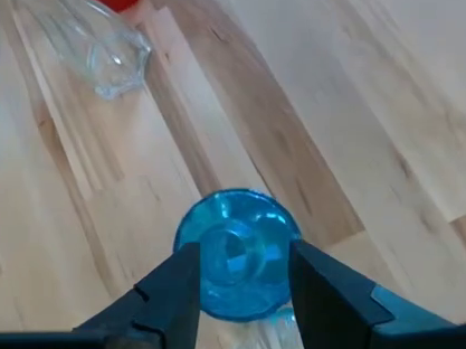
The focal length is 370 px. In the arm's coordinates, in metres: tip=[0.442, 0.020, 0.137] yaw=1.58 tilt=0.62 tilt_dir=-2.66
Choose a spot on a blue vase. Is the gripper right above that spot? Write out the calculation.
Blue vase: pixel (237, 261)
Spot straight below the gripper: (272, 258)
Error right in the picture: about -0.015 m
Error up in the picture: about -0.001 m
Picture right, in the arm's axes = (cos(yaw), sin(yaw)) = (cos(1.58), sin(1.58)) = (-0.009, 1.000)
Picture up, in the arm's axes = (-sin(yaw), cos(yaw)) = (-1.000, -0.009)
Move = error right * picture right + error up * picture up = -0.015 * (-0.009, 1.000) + (-0.001) * (-1.000, -0.009) = (0.001, -0.015) m
New position = tip + move = (0.442, 0.020) + (0.001, -0.015) = (0.443, 0.005) m
Distance to move = sqrt(0.001^2 + (-0.015)^2) = 0.015 m
Lined up (within 0.02 m)? 0.015 < 0.02, so yes
